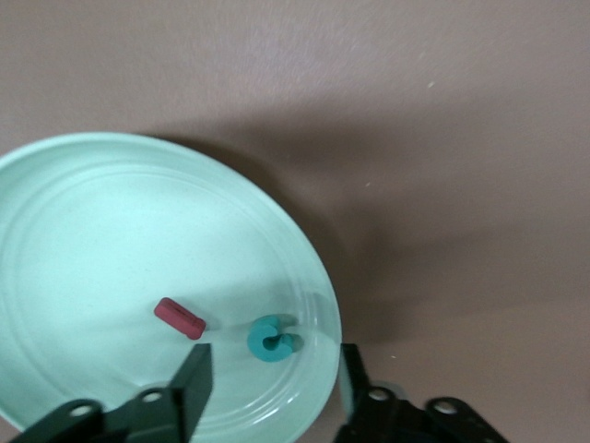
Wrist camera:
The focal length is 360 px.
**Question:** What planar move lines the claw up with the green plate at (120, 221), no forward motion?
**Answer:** Aligning the claw with the green plate in the tool frame takes 2.9 inches to the left and 2.5 inches up.

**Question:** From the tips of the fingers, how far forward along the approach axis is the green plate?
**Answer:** Looking down the gripper's axis, the fingertips are behind the green plate by 0.4 inches.

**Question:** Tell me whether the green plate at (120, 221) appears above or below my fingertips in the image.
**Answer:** In the image, the green plate at (120, 221) is above the fingertips.

